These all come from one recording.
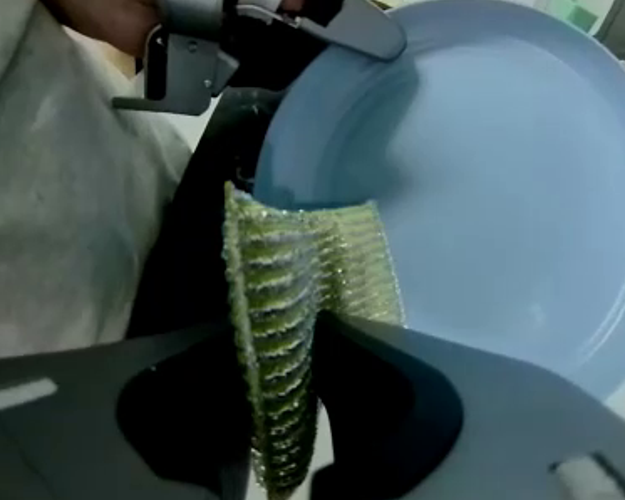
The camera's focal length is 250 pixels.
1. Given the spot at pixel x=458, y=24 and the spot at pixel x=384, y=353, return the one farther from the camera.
the spot at pixel x=458, y=24
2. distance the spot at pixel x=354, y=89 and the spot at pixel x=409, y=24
roughly 56 millimetres
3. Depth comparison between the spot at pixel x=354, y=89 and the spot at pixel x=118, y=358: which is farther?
the spot at pixel x=354, y=89
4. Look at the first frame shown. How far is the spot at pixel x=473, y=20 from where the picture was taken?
roughly 102 millimetres
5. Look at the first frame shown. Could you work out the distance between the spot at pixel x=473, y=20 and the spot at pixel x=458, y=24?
roughly 10 millimetres
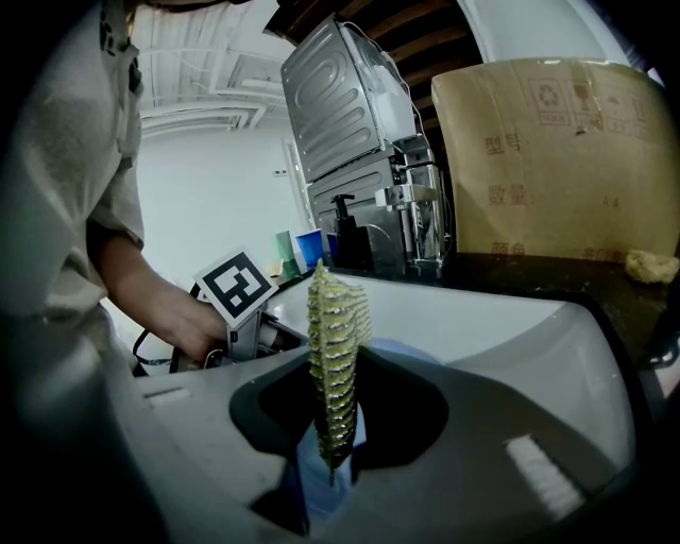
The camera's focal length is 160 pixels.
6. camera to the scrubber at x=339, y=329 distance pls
roughly 76 millimetres
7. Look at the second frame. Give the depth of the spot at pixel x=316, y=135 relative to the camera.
roughly 620 millimetres
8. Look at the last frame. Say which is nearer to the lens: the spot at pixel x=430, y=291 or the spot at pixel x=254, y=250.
the spot at pixel x=430, y=291
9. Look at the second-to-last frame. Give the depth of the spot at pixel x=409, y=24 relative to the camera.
roughly 111 millimetres
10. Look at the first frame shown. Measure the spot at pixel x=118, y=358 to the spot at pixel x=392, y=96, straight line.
roughly 194 millimetres
